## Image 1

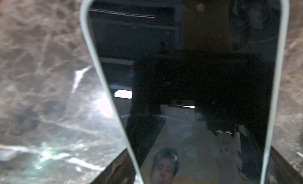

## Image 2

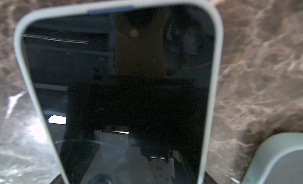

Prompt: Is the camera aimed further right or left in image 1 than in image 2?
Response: Left

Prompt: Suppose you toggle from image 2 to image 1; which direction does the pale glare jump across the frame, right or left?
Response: Right

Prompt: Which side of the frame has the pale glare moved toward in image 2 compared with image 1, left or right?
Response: Left

